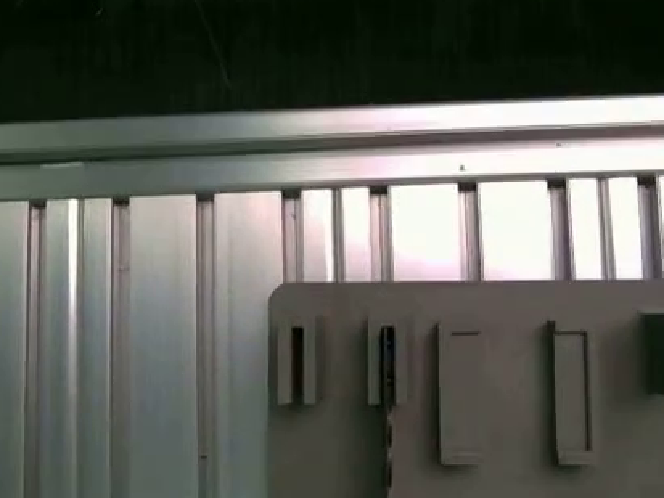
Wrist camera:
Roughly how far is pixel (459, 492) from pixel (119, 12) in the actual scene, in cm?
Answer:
112.8
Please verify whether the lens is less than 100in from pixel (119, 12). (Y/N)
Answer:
Y
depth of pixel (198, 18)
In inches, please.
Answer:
45.2
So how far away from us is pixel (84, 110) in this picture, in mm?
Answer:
1150
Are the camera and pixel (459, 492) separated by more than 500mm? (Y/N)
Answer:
N
